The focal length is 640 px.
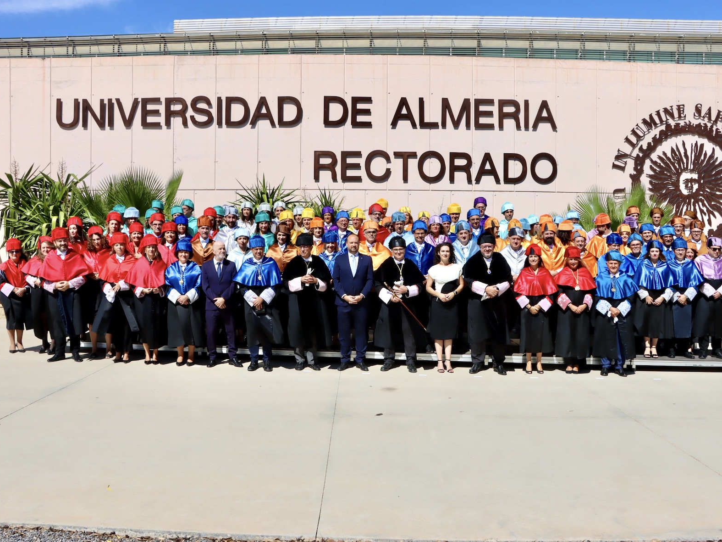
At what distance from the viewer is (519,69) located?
16.6 metres

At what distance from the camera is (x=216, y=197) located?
1657 centimetres

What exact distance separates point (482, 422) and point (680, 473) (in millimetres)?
1778

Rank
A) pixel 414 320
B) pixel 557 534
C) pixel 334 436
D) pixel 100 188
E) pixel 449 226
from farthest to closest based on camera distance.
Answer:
pixel 100 188 > pixel 449 226 > pixel 414 320 > pixel 334 436 > pixel 557 534

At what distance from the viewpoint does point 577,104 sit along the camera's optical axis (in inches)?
653

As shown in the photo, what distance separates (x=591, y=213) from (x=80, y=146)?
12.9 meters

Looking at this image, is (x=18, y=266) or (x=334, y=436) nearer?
(x=334, y=436)

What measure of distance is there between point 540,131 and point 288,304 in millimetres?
10490

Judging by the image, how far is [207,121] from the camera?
16560mm

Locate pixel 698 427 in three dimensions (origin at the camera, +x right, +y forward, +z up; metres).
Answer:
(3.07, 5.78, -1.42)

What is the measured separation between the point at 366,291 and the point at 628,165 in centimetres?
1104

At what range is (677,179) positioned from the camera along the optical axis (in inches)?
654

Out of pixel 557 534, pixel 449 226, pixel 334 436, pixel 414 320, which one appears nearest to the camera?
pixel 557 534

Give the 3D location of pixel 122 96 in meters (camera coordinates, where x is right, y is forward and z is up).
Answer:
(-6.23, 16.78, 4.54)

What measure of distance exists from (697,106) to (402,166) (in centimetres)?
794

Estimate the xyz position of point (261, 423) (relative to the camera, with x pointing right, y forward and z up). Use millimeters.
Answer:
(-900, 5826, -1388)

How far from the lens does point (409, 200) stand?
651 inches

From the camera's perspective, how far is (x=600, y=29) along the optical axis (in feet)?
59.3

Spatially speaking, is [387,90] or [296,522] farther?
[387,90]

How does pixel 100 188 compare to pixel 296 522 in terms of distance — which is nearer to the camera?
pixel 296 522

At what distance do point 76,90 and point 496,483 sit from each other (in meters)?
16.4

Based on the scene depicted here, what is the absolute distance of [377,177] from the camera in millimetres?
16495

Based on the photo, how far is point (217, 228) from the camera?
10.9 meters
